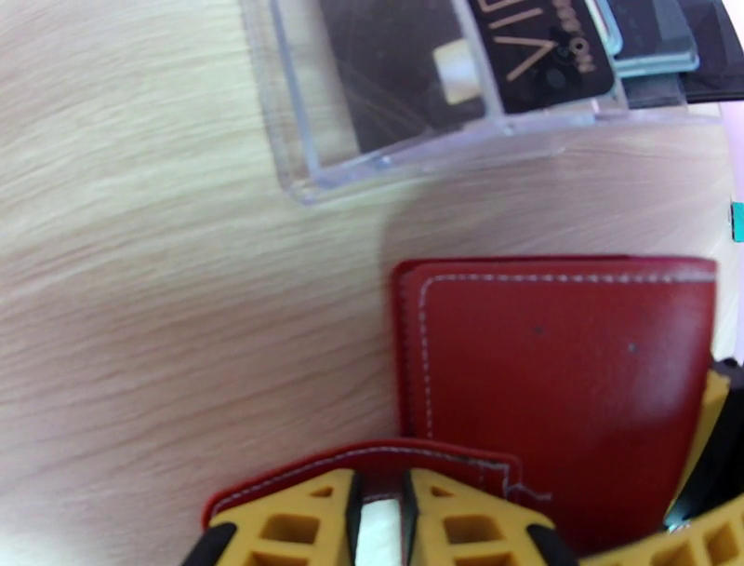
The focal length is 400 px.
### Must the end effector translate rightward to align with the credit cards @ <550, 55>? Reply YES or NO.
YES.

